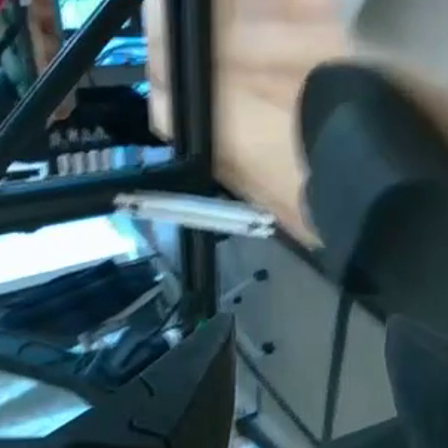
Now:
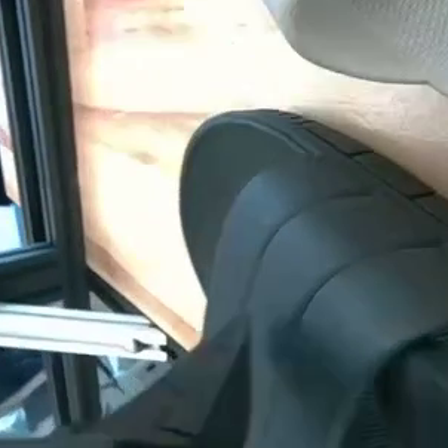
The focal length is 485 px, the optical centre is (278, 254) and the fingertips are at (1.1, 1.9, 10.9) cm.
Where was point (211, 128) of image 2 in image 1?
[312, 76]
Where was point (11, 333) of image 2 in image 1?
[175, 211]
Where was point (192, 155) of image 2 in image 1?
[305, 91]
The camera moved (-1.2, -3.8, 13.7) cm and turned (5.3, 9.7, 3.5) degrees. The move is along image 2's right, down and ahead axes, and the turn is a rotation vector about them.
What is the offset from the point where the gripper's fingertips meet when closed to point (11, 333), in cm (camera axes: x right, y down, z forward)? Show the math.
Match in image 1: (175, 211)
Lens distortion: small
Corrected for the turn = (175, 211) rotated by (-5.3, -9.7, -3.5) degrees = (84, 264)
Parallax in x = 84 - 11 = 73 px
Pixels from centre = 84 - 278 = -194 px
Depth = (focal length × move right - pixels from centre × move ahead) / parallax = (485 × (-1.2) - (-194) × 13.7) / 73 = (-582 - (-2657.8)) / 73 = 2075.8 / 73 = 28.4 cm
Right of the camera ≈ -15.8 cm
Down from the camera ≈ 4.7 cm
Offset = (right, down, depth) - fingertips = (-15.8, 4.7, 28.4) - (1.1, 1.9, 10.9) = (-16.9, 2.8, 17.5) cm
Between the fingers? no
